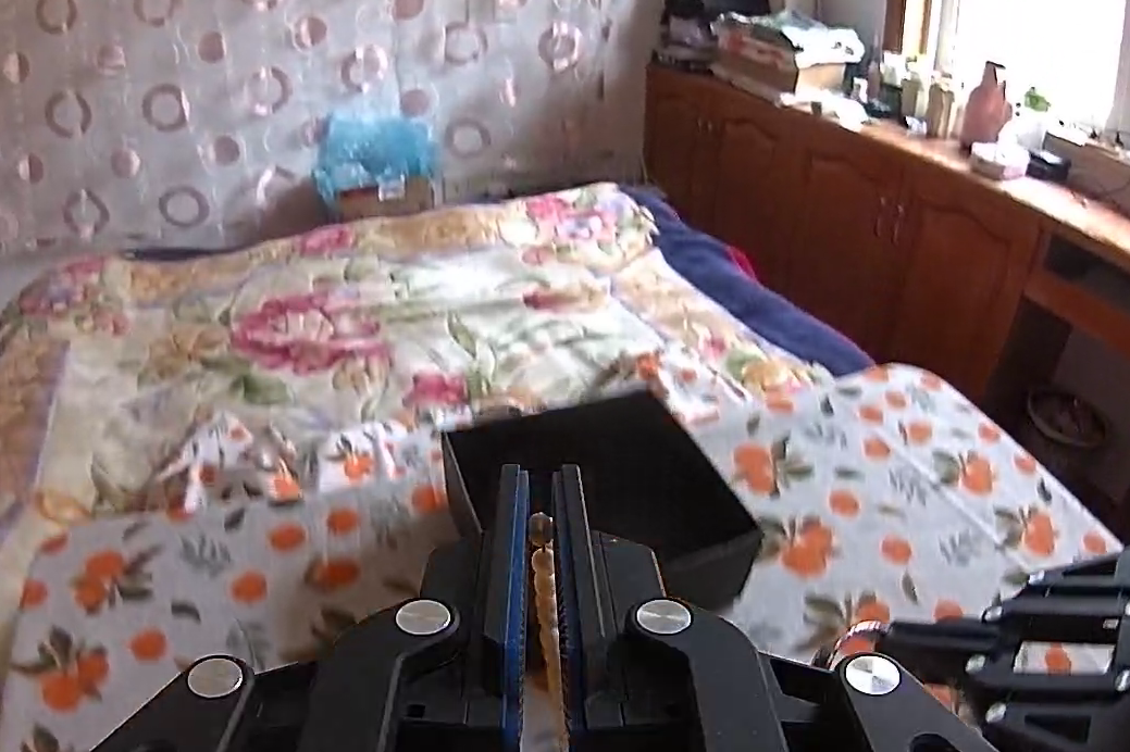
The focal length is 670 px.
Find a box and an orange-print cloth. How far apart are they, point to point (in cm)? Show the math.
Box: pixel (653, 490), depth ≈ 37.7 cm
Orange-print cloth: pixel (889, 500), depth ≈ 38.2 cm
Offset in the image plane ≈ 16.2 cm
Depth offset = 38.2 - 37.7 = 0.5 cm
Total distance = sqrt(offset in the image plane^2 + depth offset^2) = sqrt(16.2^2 + 0.5^2) = 16.2 cm
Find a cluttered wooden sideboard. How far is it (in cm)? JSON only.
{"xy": [943, 270], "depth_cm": 131.9}
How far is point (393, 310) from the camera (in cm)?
115.4
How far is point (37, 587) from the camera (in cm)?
28.9
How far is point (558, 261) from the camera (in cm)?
133.5
